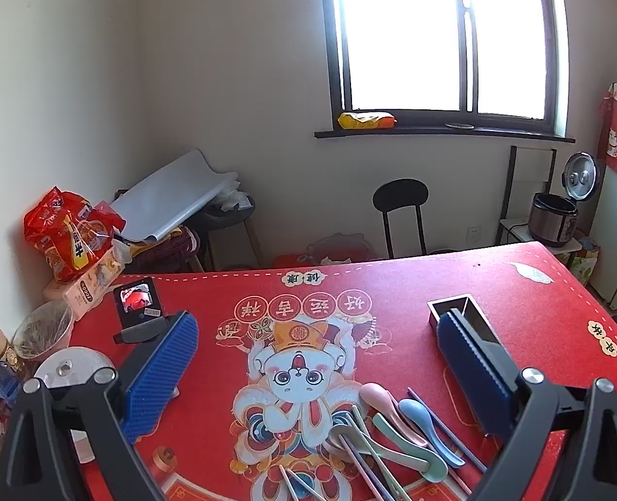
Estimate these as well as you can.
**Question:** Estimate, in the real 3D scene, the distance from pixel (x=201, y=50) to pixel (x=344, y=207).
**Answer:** Roughly 100.8 centimeters.

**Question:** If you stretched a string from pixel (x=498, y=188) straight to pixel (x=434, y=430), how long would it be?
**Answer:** roughly 146.7 centimeters

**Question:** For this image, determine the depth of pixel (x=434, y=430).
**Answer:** 34.9 centimeters.

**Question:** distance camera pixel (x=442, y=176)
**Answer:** The camera is 134.9 centimeters from pixel (x=442, y=176).

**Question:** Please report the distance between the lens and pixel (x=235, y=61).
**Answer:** 108.5 centimeters or so.

